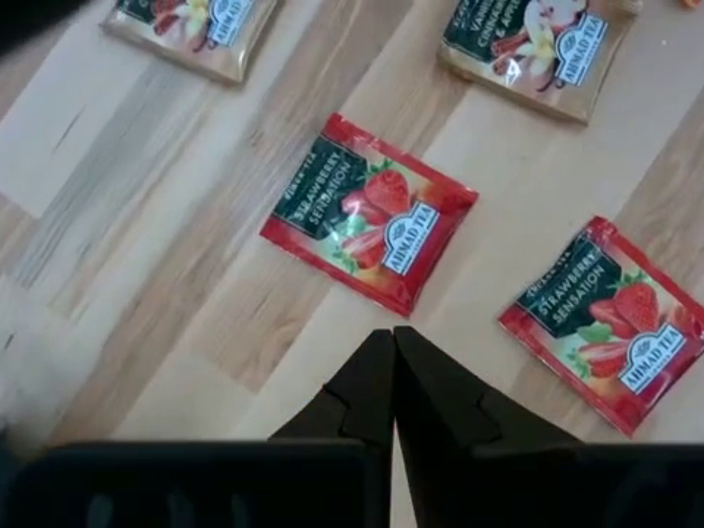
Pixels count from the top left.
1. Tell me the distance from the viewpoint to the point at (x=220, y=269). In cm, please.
around 21.8 centimetres
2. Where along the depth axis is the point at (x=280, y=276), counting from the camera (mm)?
around 217 millimetres
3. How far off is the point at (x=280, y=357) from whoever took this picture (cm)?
around 21.5 centimetres
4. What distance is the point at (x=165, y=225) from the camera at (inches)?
around 8.7 inches
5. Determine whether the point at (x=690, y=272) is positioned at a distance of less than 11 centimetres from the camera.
no
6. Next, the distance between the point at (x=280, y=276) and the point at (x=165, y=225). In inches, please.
around 2.3 inches
